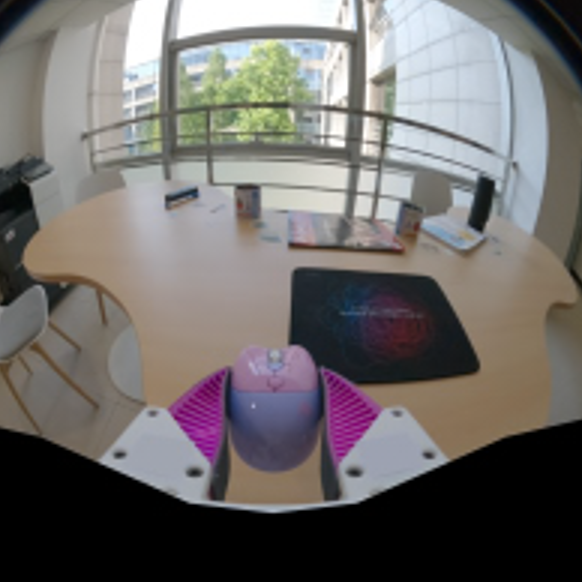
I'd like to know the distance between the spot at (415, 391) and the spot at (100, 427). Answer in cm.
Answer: 122.2 cm
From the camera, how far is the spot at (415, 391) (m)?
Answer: 0.288 m
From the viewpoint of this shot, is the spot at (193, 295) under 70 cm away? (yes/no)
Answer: yes
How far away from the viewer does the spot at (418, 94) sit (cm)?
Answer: 158.8 cm
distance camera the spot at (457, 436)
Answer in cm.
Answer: 22.6 cm
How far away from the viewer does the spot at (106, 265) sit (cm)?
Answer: 46.8 cm
